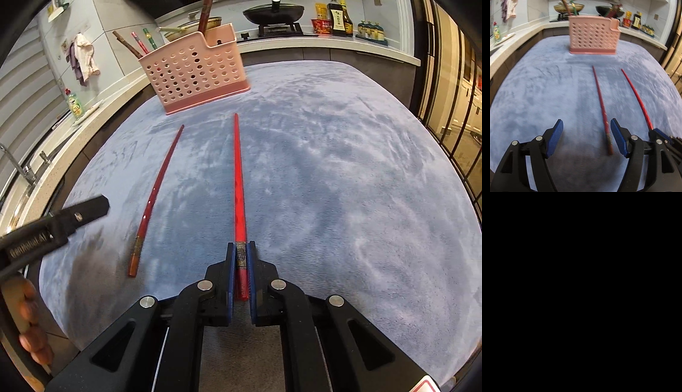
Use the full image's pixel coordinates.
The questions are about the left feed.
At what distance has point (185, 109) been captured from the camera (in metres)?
0.33

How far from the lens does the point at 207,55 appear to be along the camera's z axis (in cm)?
24.8

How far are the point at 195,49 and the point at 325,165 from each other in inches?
11.39

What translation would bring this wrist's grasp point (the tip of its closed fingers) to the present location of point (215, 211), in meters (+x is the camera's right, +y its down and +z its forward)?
(-0.024, -0.029, 0.029)

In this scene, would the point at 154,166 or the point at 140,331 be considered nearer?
the point at 140,331

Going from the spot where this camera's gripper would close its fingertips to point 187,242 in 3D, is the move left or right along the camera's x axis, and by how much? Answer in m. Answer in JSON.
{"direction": "left", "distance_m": 0.046}

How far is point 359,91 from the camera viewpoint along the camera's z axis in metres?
0.24

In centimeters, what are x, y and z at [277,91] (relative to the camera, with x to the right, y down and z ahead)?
(6.0, -19.0, 27.6)

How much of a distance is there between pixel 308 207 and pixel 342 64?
0.50 m

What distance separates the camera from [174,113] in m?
0.33

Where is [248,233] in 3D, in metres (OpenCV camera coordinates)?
(0.005, 0.022, 0.138)

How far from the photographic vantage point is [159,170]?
220 mm

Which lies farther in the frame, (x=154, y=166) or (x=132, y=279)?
(x=154, y=166)

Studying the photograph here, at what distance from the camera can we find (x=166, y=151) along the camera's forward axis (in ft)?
0.80

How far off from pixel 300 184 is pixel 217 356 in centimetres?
14.5

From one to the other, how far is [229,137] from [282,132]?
6.5 centimetres

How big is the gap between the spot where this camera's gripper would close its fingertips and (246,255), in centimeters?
1.2

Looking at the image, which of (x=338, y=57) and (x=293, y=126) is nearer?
(x=293, y=126)

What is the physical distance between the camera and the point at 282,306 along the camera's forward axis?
2.70 inches

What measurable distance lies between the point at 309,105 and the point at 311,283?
228 mm

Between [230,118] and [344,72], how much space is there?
0.32 m

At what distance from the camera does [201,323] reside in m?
0.06

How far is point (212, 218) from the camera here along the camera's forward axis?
0.506 feet

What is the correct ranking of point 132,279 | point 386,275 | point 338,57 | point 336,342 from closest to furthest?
point 336,342
point 386,275
point 132,279
point 338,57

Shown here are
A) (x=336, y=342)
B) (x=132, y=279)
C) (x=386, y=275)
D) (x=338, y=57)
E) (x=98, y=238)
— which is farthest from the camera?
(x=338, y=57)

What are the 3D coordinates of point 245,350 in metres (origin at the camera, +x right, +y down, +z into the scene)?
(0.002, 0.091, 0.089)

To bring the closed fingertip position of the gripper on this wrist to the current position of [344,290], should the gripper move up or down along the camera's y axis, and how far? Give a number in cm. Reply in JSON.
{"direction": "down", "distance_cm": 1.9}
